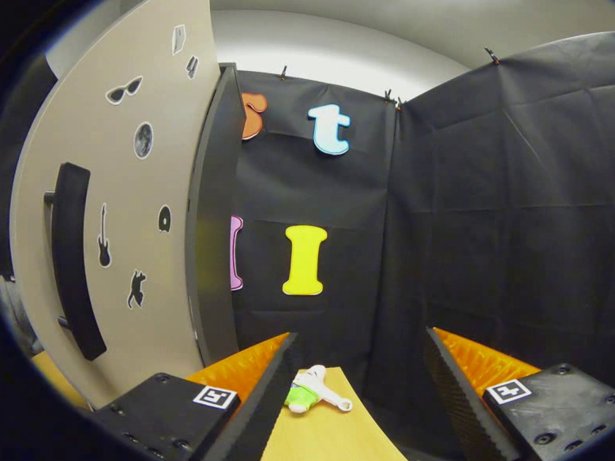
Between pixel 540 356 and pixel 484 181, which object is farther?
pixel 484 181

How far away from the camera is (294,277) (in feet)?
3.237

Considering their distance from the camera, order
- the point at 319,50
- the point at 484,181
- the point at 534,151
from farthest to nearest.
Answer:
the point at 319,50 > the point at 484,181 > the point at 534,151

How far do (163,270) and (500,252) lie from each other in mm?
769

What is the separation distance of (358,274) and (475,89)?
98.0 cm

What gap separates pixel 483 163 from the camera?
2.038 feet

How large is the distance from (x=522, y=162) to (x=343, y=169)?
709mm

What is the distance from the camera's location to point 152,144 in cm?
25.1

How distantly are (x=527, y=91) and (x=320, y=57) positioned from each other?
1091 mm

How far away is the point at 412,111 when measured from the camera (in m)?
0.989

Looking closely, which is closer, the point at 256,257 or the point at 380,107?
the point at 256,257

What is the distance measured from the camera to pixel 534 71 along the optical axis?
37.8cm

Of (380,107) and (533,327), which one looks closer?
(533,327)

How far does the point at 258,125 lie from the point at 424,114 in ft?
2.345

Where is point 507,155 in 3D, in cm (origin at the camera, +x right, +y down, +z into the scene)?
(57.2, -25.1, 53.4)

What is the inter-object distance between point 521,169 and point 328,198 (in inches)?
28.63

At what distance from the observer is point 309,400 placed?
1.801ft

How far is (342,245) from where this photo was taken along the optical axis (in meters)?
1.035

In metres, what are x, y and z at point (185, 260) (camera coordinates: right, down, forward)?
(-0.220, 0.062, 0.414)

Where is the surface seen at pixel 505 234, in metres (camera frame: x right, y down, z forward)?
(0.536, 0.018, 0.535)

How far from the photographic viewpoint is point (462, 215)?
69.3cm

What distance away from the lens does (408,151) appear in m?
0.992

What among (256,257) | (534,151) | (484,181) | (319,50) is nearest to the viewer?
(534,151)
